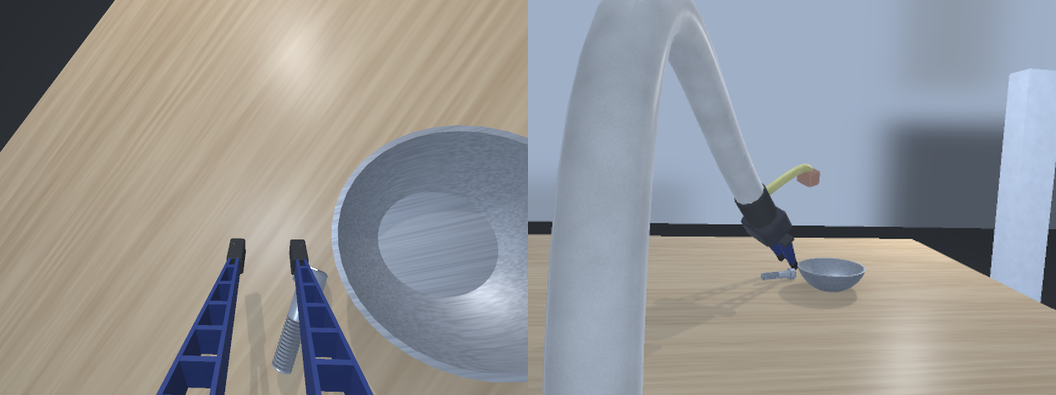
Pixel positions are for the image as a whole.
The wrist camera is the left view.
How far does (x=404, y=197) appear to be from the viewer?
141 mm

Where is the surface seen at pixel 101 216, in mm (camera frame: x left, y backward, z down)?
(139, -206, 16)

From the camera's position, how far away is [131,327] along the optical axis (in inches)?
6.92

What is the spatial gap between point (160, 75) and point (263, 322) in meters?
0.226

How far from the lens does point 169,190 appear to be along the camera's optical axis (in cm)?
19.3

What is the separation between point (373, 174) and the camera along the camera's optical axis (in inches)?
5.10

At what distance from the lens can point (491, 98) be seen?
0.470 ft

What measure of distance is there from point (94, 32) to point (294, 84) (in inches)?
9.61

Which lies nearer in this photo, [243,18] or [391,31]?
[391,31]

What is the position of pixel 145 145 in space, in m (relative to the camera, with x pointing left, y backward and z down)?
(0.103, -0.210, -0.046)

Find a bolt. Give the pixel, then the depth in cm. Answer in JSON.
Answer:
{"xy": [292, 331], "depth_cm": 13.2}

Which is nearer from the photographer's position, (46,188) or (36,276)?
(36,276)

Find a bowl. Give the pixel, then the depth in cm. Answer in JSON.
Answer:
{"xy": [442, 249], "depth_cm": 13.0}

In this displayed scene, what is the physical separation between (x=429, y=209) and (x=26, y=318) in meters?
0.318

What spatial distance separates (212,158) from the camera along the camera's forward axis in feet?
0.617

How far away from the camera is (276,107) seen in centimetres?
18.2

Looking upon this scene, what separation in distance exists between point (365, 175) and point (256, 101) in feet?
0.349

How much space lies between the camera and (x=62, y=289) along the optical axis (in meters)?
0.201

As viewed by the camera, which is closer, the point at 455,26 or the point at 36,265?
the point at 455,26
